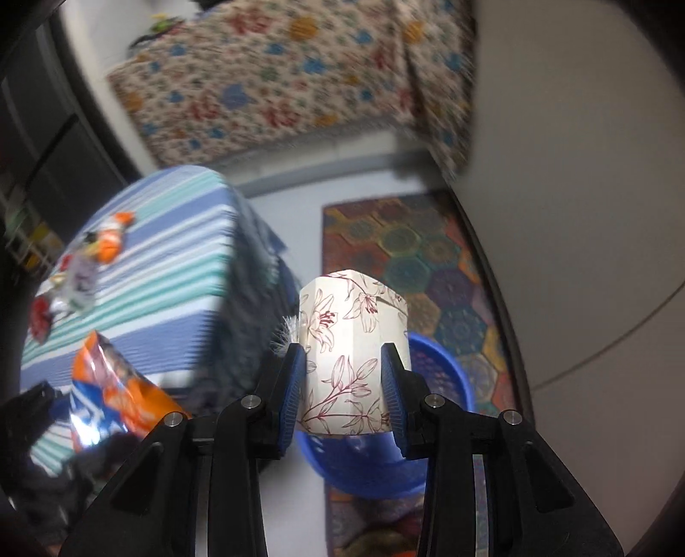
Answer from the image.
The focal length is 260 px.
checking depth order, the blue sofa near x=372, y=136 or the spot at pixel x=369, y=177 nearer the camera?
Not in the image

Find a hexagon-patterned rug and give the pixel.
x=428, y=258

